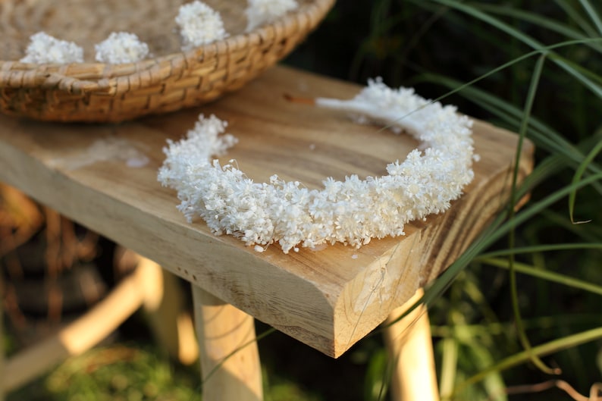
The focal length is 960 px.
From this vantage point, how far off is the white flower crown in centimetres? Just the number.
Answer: 54.2
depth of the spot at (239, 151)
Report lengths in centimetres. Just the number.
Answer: 64.0
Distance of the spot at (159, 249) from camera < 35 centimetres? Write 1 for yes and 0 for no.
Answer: 0
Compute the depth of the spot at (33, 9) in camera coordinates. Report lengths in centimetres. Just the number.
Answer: 73.0
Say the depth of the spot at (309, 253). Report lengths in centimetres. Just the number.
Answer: 53.7
